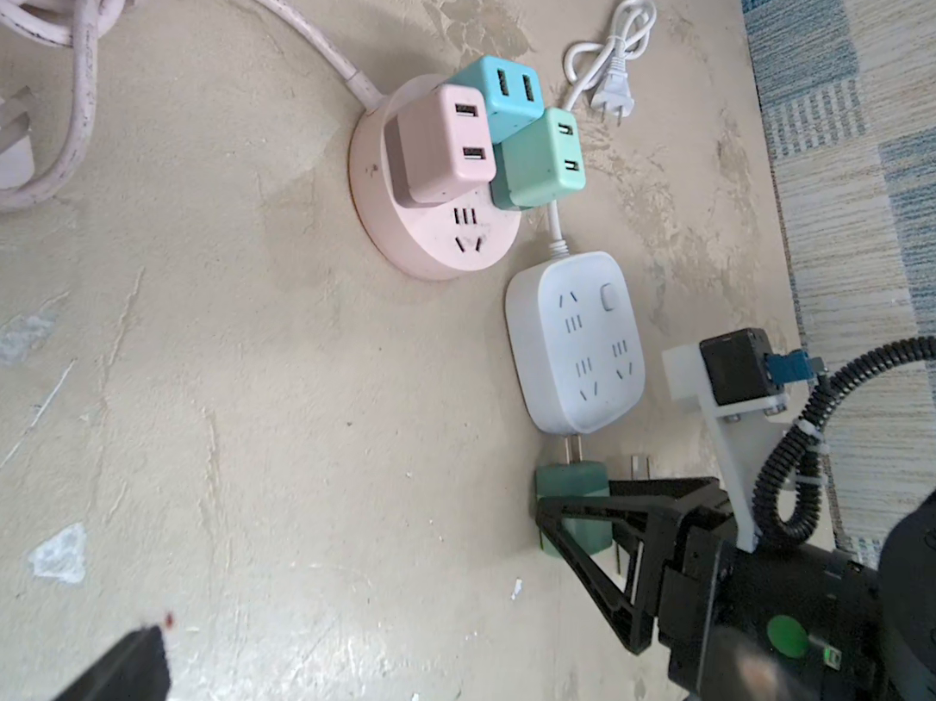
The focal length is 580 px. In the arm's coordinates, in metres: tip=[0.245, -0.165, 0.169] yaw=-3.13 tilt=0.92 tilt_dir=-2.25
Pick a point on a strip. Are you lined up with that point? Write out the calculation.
Strip: pixel (573, 349)
Where the gripper would land if lowered straight down: (152, 483)
Error right in the picture ≈ 0.221 m
Error up in the picture ≈ 0.052 m
Picture right, in the arm's axes = (cos(yaw), sin(yaw)) = (cos(-3.13), sin(-3.13)) = (-1.000, -0.012)
Picture up, in the arm's axes = (-sin(yaw), cos(yaw)) = (0.012, -1.000)
Move = error right * picture right + error up * picture up = 0.221 * (-1.000, -0.012) + 0.052 * (0.012, -1.000) = (-0.220, -0.055) m
New position = tip + move = (0.245, -0.165) + (-0.220, -0.055) = (0.025, -0.220) m
Distance to move = sqrt((-0.220)^2 + (-0.055)^2) = 0.227 m
Lined up (within 0.02 m)? 0.227 >= 0.02, so no
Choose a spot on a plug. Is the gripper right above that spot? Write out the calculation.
Plug: pixel (570, 488)
Where the gripper would land if lowered straight down: (152, 483)
Error right in the picture ≈ 0.222 m
Error up in the picture ≈ -0.023 m
Picture right, in the arm's axes = (cos(yaw), sin(yaw)) = (cos(-3.13), sin(-3.13)) = (-1.000, -0.012)
Picture up, in the arm's axes = (-sin(yaw), cos(yaw)) = (0.012, -1.000)
Move = error right * picture right + error up * picture up = 0.222 * (-1.000, -0.012) + (-0.023) * (0.012, -1.000) = (-0.222, 0.020) m
New position = tip + move = (0.245, -0.165) + (-0.222, 0.020) = (0.023, -0.145) m
Distance to move = sqrt((-0.222)^2 + 0.020^2) = 0.223 m
Lined up (within 0.02 m)? 0.223 >= 0.02, so no
